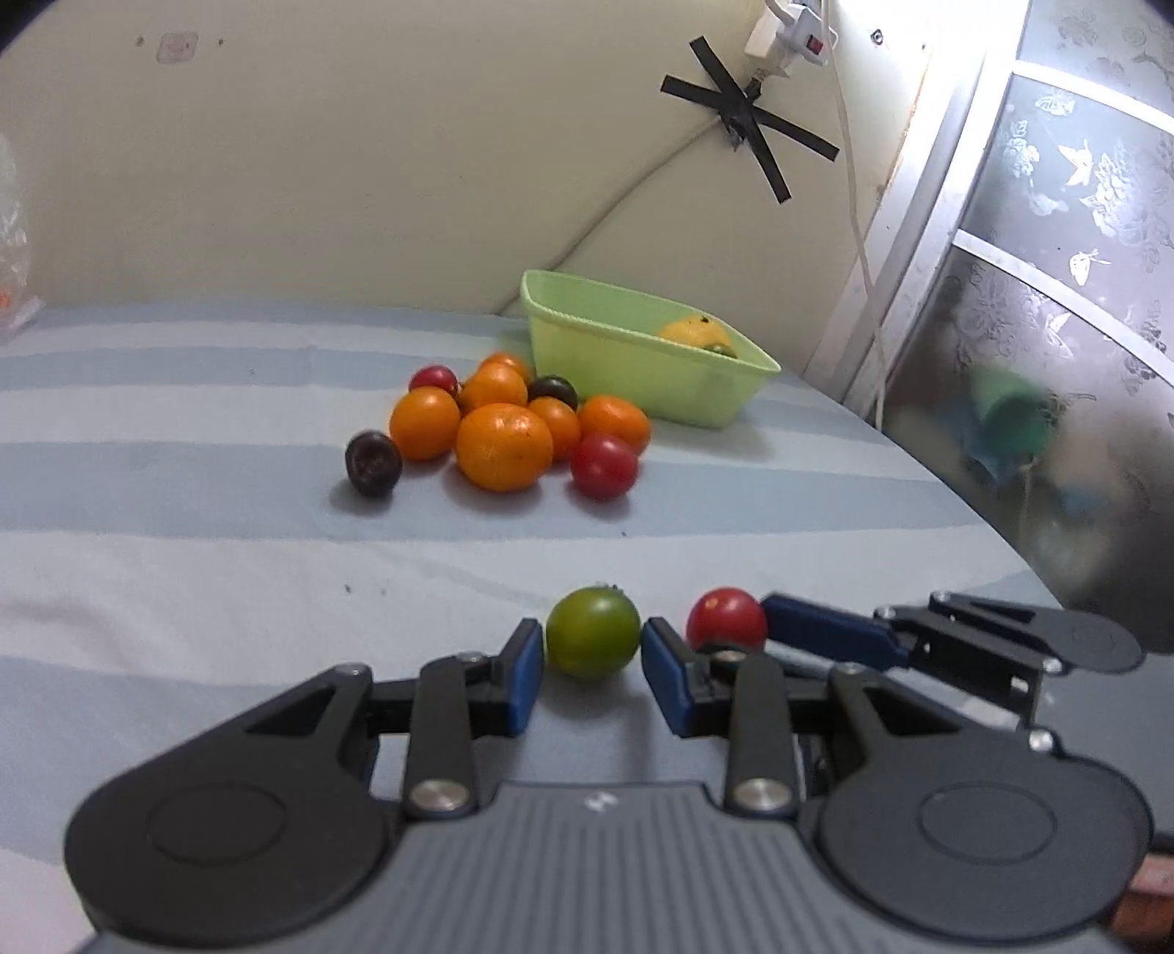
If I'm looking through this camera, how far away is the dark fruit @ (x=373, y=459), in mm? It's 191 millimetres away.
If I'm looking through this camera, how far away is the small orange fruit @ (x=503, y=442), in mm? It's 212 millimetres away.
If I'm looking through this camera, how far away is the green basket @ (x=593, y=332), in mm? It's 292 millimetres away.
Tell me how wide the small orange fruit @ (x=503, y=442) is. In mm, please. 40 millimetres
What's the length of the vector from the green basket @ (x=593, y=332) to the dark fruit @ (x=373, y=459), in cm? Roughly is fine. About 15 centimetres apart.
